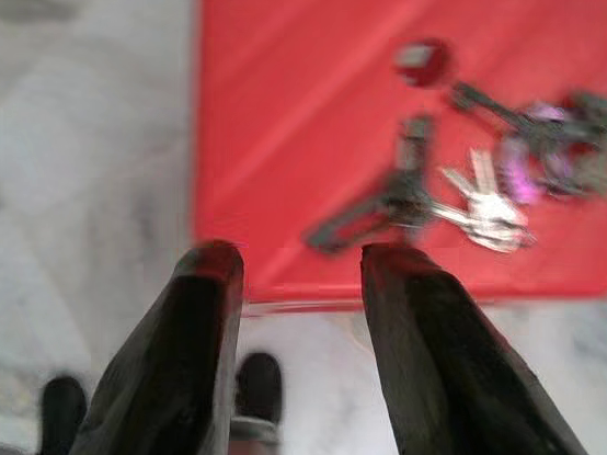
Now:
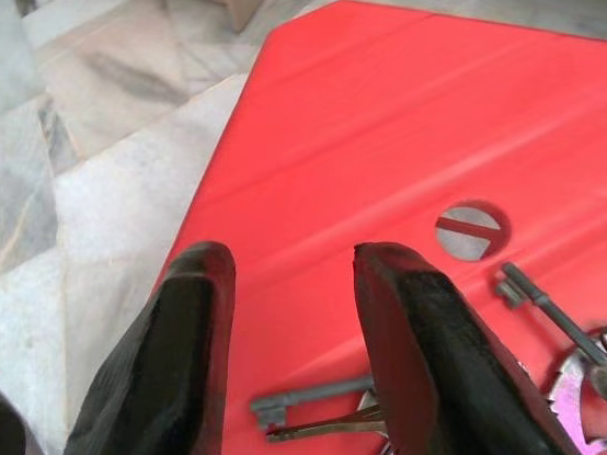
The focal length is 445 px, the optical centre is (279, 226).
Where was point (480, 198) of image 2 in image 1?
[421, 36]
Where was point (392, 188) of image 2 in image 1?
[353, 44]
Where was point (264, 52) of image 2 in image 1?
out of view
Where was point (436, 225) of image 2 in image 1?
[394, 66]
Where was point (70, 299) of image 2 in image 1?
[43, 249]
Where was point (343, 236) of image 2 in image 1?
[326, 95]
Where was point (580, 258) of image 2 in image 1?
[504, 61]
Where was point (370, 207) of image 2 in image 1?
[340, 65]
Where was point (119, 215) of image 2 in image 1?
[56, 155]
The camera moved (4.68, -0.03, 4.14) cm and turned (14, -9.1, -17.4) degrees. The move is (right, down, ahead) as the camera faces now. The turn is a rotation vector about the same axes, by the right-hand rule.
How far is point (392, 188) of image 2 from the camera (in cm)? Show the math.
Same point in image 1: (353, 44)
Lens distortion: small
Without the rotation = (353, 44) rotated by (-14, 9.1, 17.4) degrees = (456, 195)
Parallax in x = 456 - 392 = 64 px
Pixels from centre = 456 - 279 = 177 px
Depth = (focal length × move right - pixels from centre × move ahead) / parallax = (445 × 4.68 - 177 × 4.14) / 64 = (2082.6 - 732.78) / 64 = 1349.82 / 64 = 21.1 cm
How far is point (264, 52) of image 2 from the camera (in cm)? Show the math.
Same point in image 1: out of view, so can't triangulate
Depth ≈ 25.5 cm
